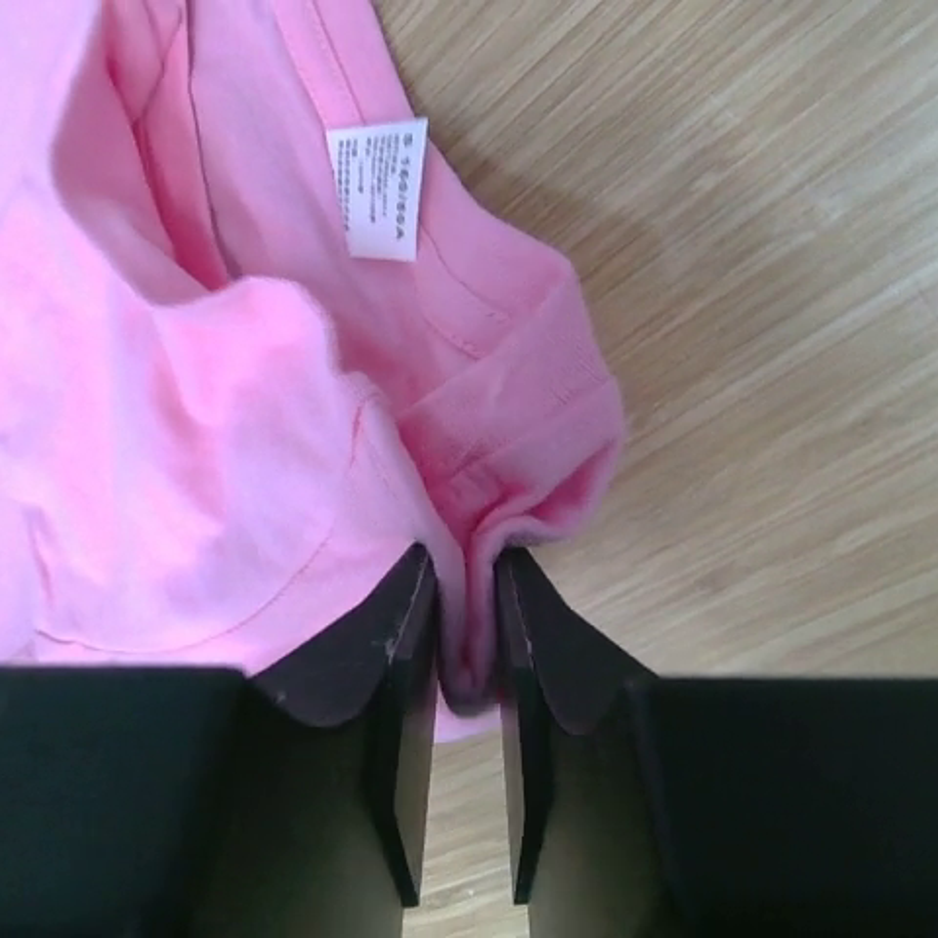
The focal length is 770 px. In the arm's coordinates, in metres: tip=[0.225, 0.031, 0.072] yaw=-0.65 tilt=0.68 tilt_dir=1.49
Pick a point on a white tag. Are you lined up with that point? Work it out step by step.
White tag: at (380, 188)
Spot straight below the gripper: (465, 560)
Error right in the picture ≈ -0.049 m
Error up in the picture ≈ 0.071 m
Picture right, in the arm's axes = (cos(yaw), sin(yaw)) = (cos(-0.65), sin(-0.65)) = (0.796, -0.605)
Picture up, in the arm's axes = (-sin(yaw), cos(yaw)) = (0.605, 0.796)
Move = error right · picture right + error up · picture up = -0.049 · (0.796, -0.605) + 0.071 · (0.605, 0.796) = (0.004, 0.086) m
New position = tip + move = (0.225, 0.031) + (0.004, 0.086) = (0.229, 0.117) m
Length of the move = √(0.004² + 0.086²) = 0.086 m
Lined up (within 0.02 m)? 0.086 ≥ 0.02, so no
